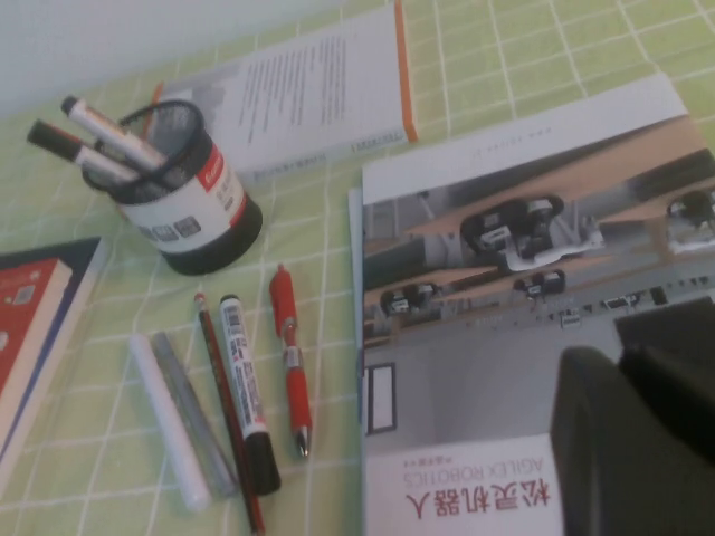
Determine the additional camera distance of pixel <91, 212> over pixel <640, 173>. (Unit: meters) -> 0.223 metres
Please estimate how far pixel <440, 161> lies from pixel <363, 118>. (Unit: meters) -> 0.089 metres
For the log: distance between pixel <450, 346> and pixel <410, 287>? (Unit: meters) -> 0.052 metres
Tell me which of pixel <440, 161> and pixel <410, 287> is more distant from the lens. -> Pixel <440, 161>
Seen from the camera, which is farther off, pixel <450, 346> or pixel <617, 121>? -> Pixel <617, 121>
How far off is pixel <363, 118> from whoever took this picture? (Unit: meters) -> 0.523 metres
